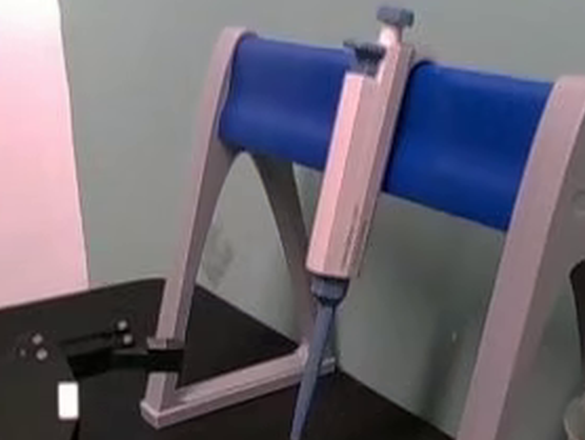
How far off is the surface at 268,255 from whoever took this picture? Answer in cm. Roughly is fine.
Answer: About 76 centimeters.
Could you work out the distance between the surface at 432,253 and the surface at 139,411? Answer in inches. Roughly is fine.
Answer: The distance is about 10 inches.
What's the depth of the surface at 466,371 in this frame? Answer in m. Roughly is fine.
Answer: 0.56 meters or so.
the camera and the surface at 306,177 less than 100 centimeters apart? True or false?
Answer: True.
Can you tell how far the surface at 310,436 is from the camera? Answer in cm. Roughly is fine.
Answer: 58 centimeters, roughly.
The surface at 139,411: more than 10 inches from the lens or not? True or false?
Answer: True.
